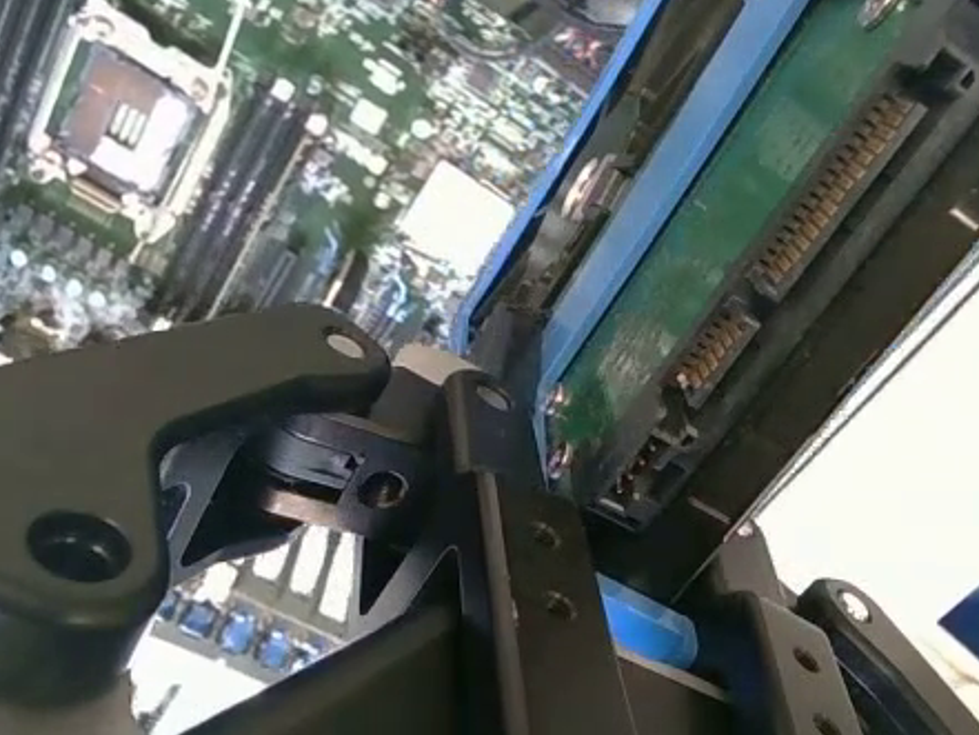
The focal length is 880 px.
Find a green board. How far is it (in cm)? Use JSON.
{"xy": [804, 98], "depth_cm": 10.1}
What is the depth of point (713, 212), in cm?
11.0
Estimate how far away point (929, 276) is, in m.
0.09
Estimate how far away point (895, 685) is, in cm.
10.4
